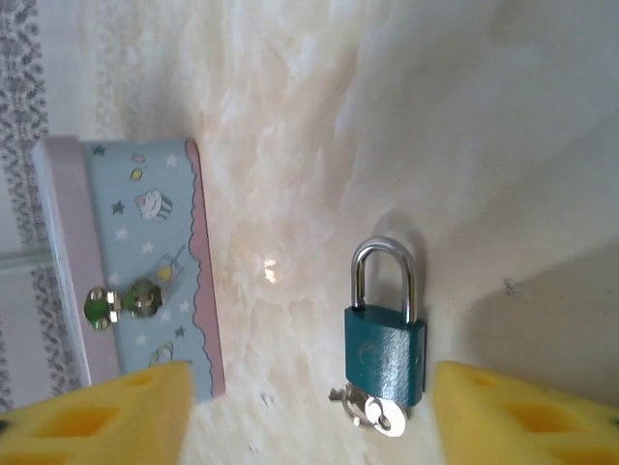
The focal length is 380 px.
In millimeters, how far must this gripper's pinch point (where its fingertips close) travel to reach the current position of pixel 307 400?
84

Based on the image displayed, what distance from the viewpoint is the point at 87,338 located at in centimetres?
19.2

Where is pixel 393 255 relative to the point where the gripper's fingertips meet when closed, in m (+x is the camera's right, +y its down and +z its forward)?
(0.023, -0.030, 0.014)

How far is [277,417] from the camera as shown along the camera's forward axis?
195 mm

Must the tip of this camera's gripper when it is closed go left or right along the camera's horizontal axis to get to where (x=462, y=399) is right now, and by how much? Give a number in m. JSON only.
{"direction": "right", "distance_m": 0.029}

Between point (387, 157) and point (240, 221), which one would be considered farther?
point (240, 221)

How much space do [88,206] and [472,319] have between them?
0.179 m

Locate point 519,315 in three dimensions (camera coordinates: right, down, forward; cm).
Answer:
(4.8, 1.8, 8.6)

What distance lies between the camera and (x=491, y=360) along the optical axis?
0.306ft

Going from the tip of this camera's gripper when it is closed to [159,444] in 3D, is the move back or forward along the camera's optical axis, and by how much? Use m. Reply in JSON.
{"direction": "back", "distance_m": 0.019}

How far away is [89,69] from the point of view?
1.449ft

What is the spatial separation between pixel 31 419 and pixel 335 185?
0.099m

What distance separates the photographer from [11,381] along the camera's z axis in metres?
0.725

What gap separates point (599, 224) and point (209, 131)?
18.0 centimetres

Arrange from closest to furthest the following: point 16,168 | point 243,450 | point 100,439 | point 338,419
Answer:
point 100,439, point 338,419, point 243,450, point 16,168

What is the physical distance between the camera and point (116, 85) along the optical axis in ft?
1.150

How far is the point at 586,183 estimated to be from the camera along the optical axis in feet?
0.235

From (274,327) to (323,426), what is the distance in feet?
0.158

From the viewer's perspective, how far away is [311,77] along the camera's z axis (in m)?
0.130

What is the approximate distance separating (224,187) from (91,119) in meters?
0.393

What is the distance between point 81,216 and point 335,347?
0.452 feet

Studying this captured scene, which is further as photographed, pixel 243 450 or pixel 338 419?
pixel 243 450

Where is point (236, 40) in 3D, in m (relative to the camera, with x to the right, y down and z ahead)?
(-0.032, -0.086, 0.166)

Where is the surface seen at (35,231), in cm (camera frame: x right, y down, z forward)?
(-58.5, -1.2, 80.2)

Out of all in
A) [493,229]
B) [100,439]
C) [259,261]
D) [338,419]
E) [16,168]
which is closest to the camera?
[100,439]

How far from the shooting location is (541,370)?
0.276ft

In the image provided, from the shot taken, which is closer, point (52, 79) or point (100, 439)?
point (100, 439)
